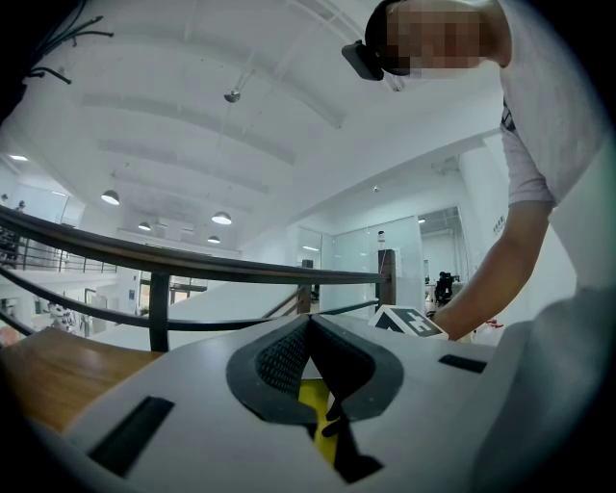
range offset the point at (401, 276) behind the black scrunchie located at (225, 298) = no black scrunchie visible
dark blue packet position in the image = not in frame
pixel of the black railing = (193, 263)
